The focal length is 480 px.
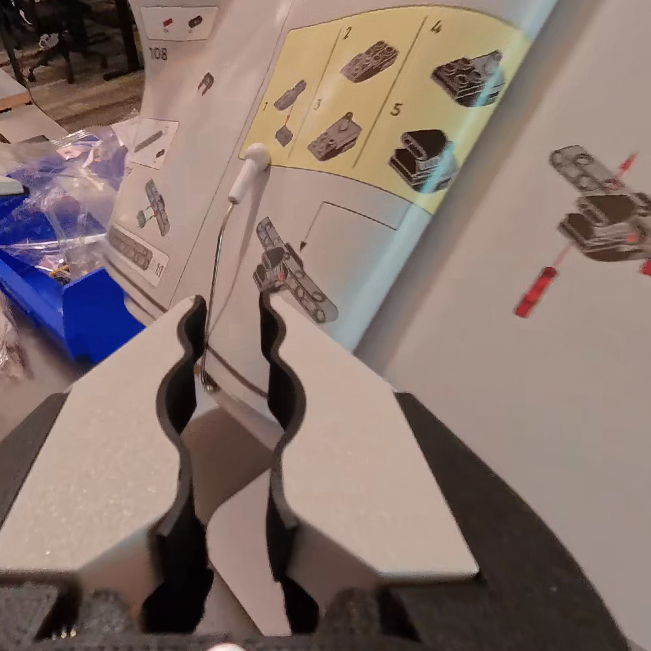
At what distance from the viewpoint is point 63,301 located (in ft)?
1.111

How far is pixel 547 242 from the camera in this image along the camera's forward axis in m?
0.156

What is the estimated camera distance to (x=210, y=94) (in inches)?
8.95

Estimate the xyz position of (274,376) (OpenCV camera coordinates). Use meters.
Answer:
(-0.013, 0.012, 0.105)

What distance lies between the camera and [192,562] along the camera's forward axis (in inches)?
11.79

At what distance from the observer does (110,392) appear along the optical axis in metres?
0.086

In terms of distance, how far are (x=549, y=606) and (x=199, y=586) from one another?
0.933 feet

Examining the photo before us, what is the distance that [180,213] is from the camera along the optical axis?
0.222m

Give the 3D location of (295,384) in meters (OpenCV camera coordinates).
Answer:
(-0.008, 0.012, 0.098)

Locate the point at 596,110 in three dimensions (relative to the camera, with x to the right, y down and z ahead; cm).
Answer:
(7.2, -5.9, 15.6)

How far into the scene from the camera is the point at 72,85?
3614 mm

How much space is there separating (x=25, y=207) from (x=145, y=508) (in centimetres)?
51.2

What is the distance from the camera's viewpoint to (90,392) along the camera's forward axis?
8.5 cm

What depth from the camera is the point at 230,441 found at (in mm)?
367
